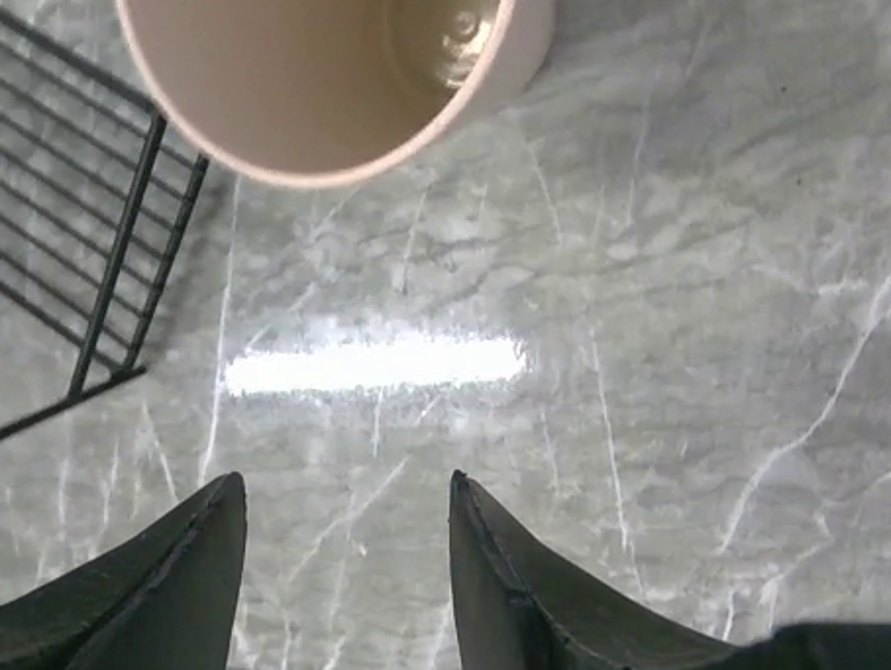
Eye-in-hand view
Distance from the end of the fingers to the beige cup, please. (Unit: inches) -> roughly 5.4 inches
